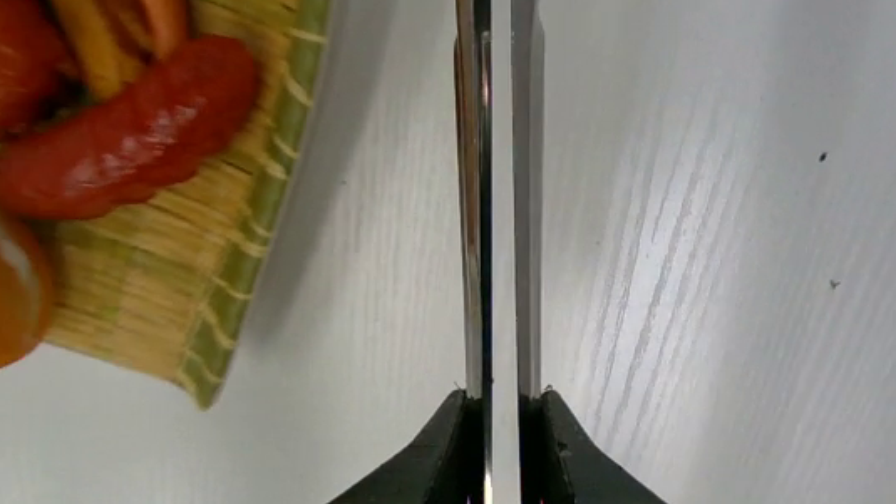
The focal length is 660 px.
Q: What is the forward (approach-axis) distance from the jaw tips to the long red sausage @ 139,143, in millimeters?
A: Approximately 78 millimeters.
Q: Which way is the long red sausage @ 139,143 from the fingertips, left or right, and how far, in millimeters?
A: 106 millimeters to the left or so.
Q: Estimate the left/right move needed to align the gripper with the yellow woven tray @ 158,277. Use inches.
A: My estimate is 4.6 inches to the left.
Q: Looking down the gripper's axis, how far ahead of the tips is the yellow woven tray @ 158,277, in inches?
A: Roughly 2.7 inches.
